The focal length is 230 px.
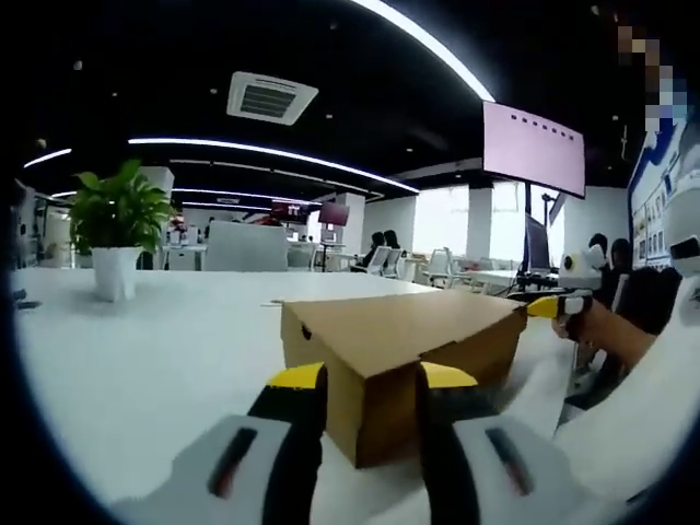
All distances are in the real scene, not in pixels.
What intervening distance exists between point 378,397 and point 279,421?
2.77 inches

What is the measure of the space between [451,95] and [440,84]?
0.258 metres

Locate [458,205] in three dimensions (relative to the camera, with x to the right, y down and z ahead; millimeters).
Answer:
(2172, -1429, 5045)

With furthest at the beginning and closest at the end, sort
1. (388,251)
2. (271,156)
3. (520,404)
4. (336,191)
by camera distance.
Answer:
(336,191) > (271,156) > (388,251) > (520,404)

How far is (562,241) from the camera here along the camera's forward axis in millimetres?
3190

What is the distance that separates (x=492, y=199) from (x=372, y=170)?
2.824m

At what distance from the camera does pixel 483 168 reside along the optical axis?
81.9cm

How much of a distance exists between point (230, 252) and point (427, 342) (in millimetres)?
1151

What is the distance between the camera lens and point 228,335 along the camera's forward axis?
0.319 meters

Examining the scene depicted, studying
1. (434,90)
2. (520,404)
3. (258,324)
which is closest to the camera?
(520,404)

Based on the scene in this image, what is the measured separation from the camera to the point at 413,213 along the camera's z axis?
18.954 feet

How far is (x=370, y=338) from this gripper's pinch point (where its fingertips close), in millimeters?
37

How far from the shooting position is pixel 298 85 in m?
1.733

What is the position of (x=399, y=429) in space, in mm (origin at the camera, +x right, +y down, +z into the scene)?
(24, 121, 137)

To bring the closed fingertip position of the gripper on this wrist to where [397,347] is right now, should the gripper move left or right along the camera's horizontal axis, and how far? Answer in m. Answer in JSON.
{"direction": "right", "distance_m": 0.023}

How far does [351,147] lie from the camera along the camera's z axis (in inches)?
151.18

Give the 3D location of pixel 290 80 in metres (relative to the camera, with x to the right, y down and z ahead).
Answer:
(-0.773, -1.857, 1.663)

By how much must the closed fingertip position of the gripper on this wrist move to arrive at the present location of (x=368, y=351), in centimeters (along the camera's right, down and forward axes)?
(0.3, 0.5, 1.6)

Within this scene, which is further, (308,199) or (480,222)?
(308,199)

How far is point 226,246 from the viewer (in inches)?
40.02

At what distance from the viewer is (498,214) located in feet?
14.129

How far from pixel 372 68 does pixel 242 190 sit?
5.018 meters

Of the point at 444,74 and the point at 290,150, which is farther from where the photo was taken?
the point at 290,150

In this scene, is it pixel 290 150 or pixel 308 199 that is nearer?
pixel 290 150

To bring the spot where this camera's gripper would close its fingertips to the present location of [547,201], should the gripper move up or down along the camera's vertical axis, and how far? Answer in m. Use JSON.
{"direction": "up", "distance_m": 0.563}

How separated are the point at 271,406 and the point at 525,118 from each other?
1226 millimetres

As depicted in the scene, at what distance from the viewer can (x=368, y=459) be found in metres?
0.128
